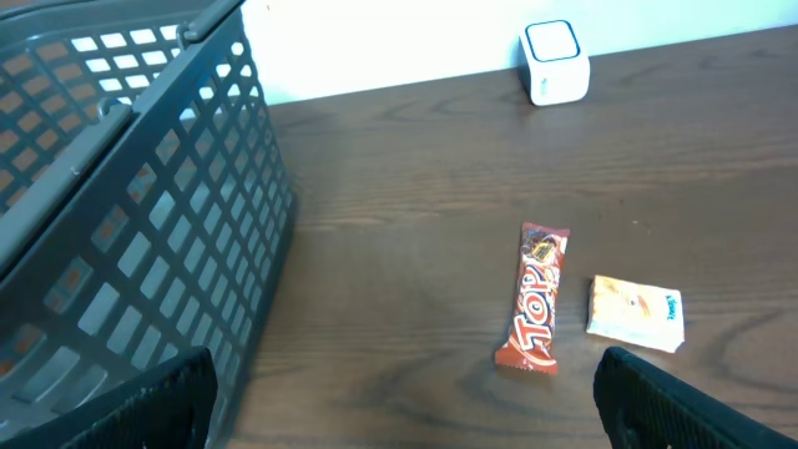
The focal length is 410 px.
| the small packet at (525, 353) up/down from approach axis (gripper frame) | 8 inches down. |
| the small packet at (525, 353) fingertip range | 12 inches. |
